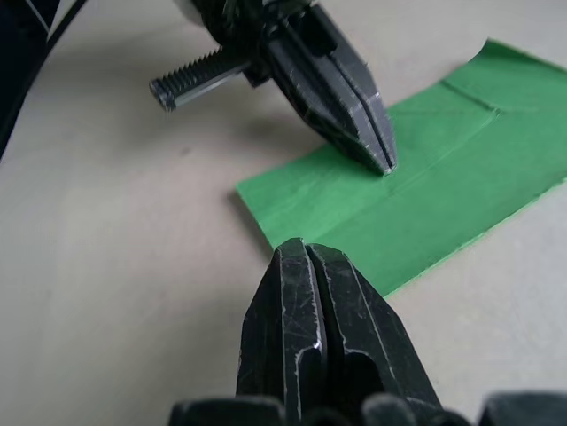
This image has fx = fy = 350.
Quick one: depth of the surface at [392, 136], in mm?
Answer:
138mm
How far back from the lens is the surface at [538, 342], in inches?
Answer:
3.7in
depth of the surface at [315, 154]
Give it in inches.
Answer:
6.1in
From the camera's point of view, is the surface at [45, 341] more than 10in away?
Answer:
no
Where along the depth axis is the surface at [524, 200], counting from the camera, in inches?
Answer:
4.8in
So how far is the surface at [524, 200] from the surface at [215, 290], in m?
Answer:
0.114m
